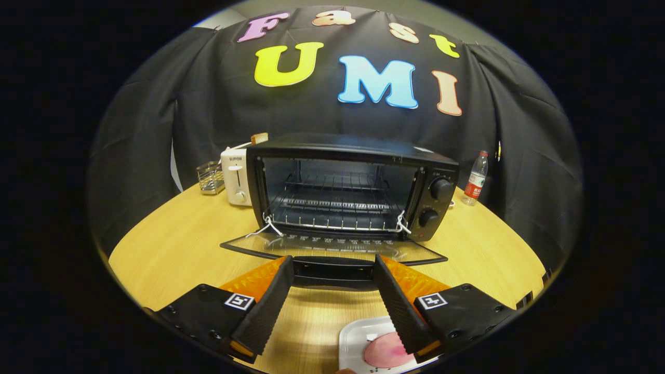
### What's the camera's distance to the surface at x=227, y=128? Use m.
Approx. 0.584 m.

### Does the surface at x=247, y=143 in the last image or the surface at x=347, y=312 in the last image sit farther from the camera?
The surface at x=247, y=143 in the last image.

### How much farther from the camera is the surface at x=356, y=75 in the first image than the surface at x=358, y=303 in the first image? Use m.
Approx. 0.361 m.

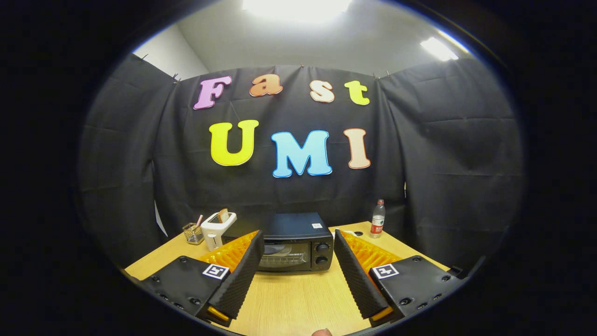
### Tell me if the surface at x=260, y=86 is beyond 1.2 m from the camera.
No.

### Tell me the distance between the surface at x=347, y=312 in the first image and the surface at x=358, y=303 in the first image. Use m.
Approx. 0.022 m.

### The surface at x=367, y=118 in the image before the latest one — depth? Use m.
Approx. 0.611 m.

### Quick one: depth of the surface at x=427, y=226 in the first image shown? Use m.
Approx. 0.245 m.

